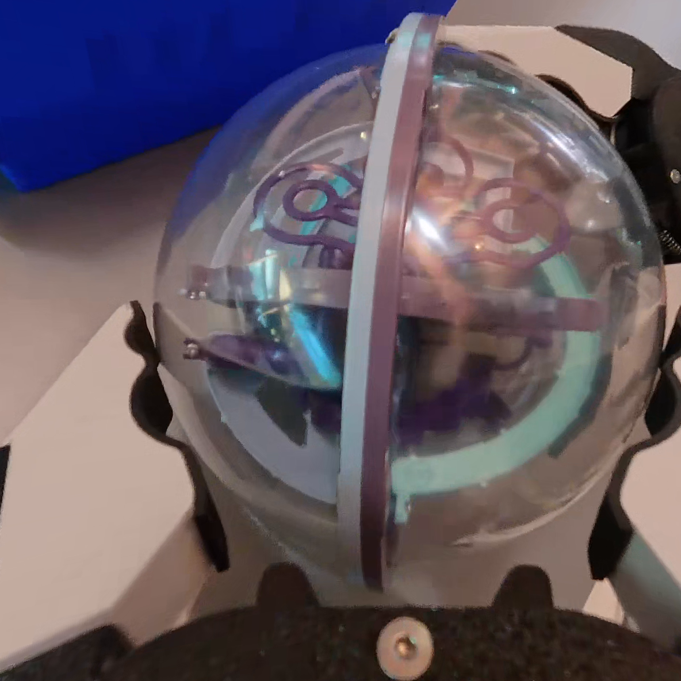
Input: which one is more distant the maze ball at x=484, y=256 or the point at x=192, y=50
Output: point at x=192, y=50
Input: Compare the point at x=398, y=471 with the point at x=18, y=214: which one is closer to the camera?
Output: point at x=398, y=471
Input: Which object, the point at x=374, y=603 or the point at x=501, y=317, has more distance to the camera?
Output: point at x=374, y=603
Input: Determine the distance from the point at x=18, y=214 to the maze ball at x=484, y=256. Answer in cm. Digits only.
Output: 20.7
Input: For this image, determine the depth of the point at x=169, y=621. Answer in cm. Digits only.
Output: 7.0
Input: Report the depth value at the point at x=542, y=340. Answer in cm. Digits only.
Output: 9.1
